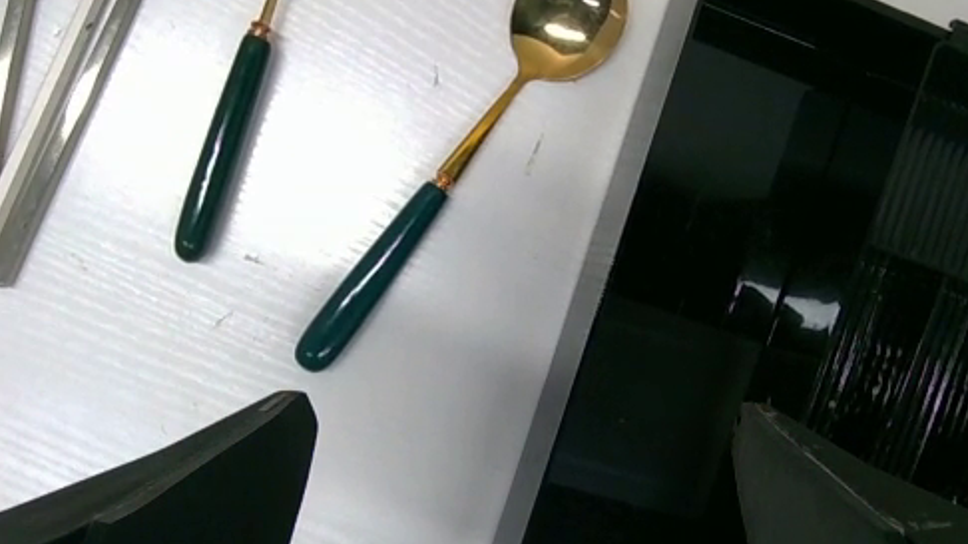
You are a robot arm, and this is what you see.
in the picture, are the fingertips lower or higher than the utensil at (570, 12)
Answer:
In the picture, the fingertips appear lower than the utensil at (570, 12).
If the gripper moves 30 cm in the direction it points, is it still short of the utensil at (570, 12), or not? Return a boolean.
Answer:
false
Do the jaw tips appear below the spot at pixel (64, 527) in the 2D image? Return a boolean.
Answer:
False.
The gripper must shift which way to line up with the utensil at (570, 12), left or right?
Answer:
Going by the photo, right.
